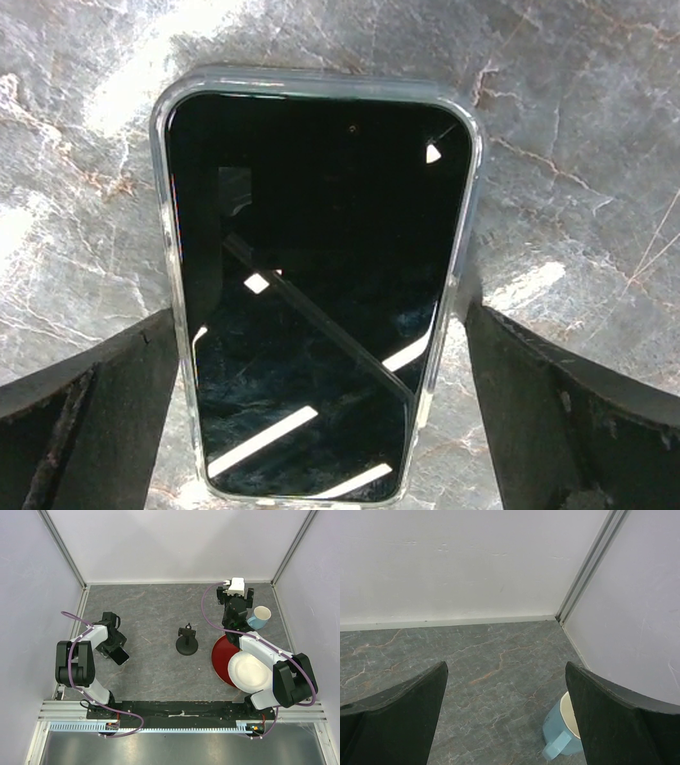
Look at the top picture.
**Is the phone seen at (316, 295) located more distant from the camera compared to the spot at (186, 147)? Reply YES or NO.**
YES

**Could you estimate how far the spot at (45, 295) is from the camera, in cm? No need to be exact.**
approximately 15 cm

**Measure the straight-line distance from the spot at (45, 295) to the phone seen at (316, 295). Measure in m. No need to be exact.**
approximately 0.08 m

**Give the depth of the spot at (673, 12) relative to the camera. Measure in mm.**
approximately 110 mm

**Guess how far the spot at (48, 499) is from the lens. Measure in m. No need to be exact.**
approximately 0.08 m

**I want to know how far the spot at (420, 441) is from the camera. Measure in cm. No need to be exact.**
approximately 18 cm

